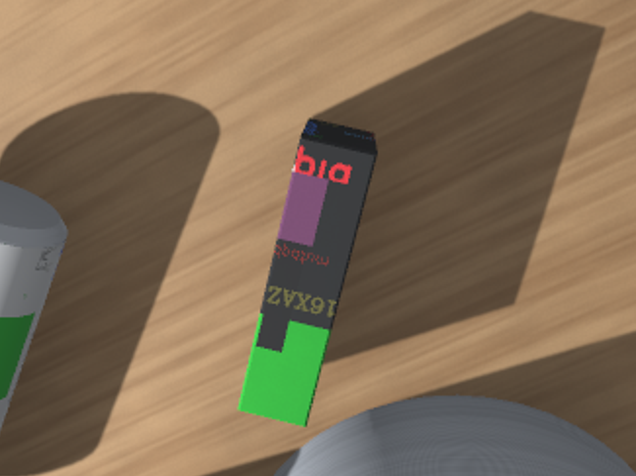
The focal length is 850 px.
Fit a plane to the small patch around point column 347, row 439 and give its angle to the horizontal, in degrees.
About 88°.
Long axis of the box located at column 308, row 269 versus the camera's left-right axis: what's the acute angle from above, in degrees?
About 77°.
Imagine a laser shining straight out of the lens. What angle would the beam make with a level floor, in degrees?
About 76°.
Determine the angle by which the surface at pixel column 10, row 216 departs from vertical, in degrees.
About 1°.
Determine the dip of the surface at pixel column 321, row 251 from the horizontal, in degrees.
About 0°.
